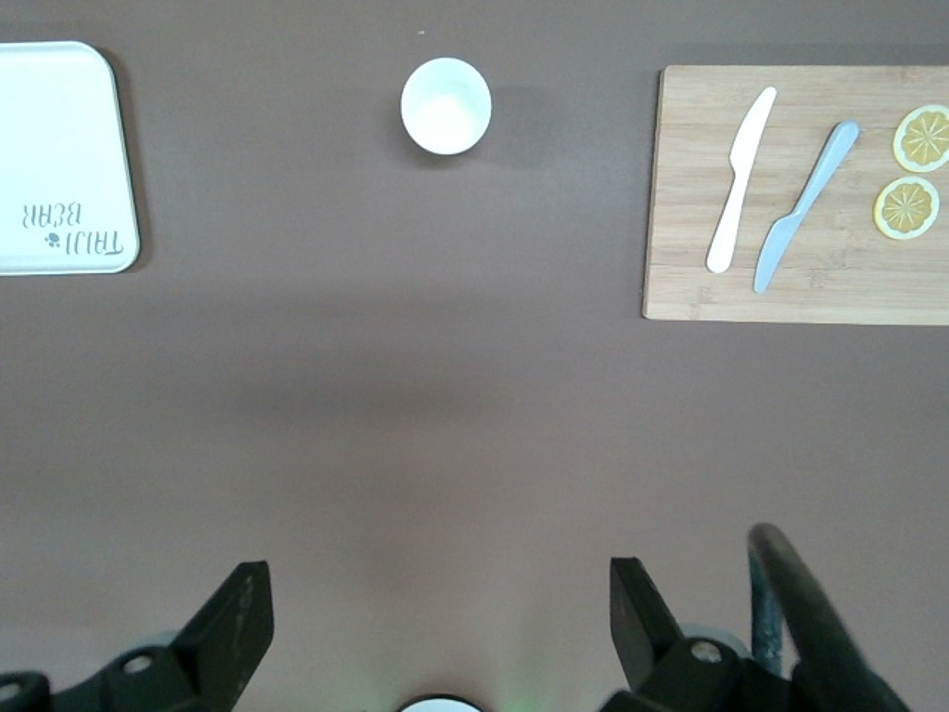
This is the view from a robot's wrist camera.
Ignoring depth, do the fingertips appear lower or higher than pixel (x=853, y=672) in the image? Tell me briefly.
The fingertips are higher in the image.
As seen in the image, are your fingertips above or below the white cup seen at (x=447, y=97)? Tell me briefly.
In the image, the fingertips are below the white cup seen at (x=447, y=97).
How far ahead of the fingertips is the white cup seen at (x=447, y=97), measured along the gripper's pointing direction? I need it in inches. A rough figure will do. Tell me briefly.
Close to 14 inches.
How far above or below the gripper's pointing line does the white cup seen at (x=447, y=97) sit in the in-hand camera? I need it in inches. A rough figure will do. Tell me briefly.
Around 10 inches up, I think.
